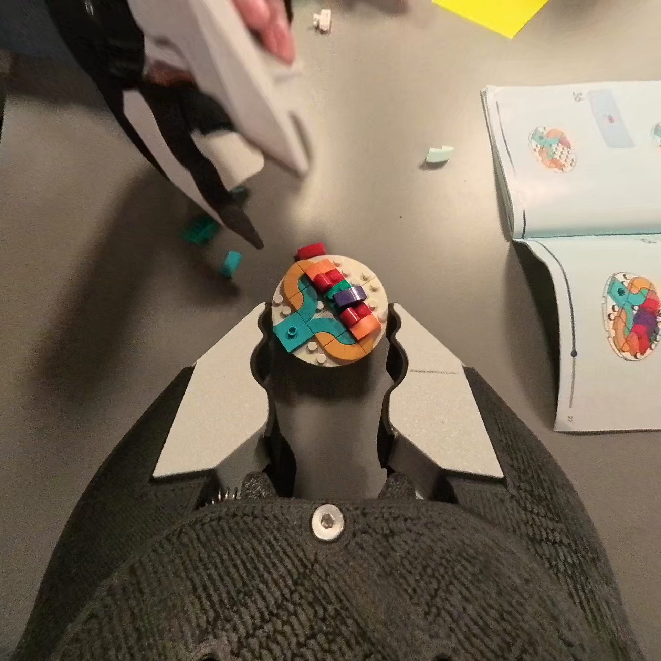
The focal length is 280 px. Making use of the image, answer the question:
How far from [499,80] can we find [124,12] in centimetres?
24.3

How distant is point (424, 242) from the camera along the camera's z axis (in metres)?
0.18

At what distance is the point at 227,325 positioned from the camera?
0.554 feet

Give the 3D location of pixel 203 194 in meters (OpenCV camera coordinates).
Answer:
(-0.067, -0.072, 0.147)

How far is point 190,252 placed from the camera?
18.3 cm

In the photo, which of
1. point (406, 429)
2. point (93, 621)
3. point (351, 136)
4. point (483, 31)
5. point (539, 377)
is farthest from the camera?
point (483, 31)

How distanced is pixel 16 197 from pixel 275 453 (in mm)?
258

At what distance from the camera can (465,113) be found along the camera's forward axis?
205 millimetres

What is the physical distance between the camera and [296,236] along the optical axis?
18.3 centimetres

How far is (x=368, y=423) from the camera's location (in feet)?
0.50

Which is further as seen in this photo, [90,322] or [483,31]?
[483,31]

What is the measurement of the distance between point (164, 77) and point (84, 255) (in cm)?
11.9

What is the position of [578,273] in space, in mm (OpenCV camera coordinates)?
(129, -29, 144)

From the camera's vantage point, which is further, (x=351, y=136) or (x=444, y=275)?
(x=351, y=136)

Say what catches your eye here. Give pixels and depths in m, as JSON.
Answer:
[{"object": "open pale blue instruction booklet", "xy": [586, 214], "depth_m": 0.173}, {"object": "small teal brick", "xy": [230, 263], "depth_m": 0.175}, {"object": "darker green brick", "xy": [199, 230], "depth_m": 0.178}, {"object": "small red brick", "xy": [310, 250], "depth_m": 0.174}, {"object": "bright yellow sheet", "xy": [501, 14], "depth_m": 0.229}, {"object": "grey desk", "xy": [375, 125], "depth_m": 0.205}]

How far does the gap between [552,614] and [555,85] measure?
31.1 cm

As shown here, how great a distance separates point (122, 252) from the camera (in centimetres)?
18.4

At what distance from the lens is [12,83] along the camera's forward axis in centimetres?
22.8
